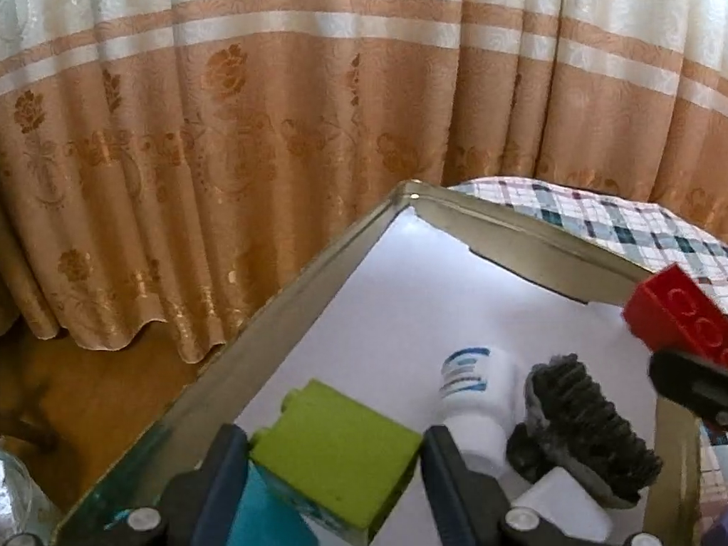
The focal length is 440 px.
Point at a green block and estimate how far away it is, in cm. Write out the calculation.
Position in the image: (335, 470)
Opposite edges: (276, 419), (399, 497)
Size in pixels = sqrt((399 - 276)^2 + (497 - 419)^2) = 146 px
Physical size ≈ 3.9 cm
Depth = focal length * physical size / size in pixels = 440 * 3.9 / 146 = 11.8 cm
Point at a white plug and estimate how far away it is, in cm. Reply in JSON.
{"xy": [563, 502], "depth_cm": 14.0}
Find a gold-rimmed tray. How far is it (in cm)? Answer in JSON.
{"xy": [275, 338], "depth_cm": 19.9}
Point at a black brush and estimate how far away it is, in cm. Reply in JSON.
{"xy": [588, 431], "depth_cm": 14.3}
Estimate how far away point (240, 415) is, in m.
0.192
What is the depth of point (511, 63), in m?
0.453
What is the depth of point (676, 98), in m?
0.387
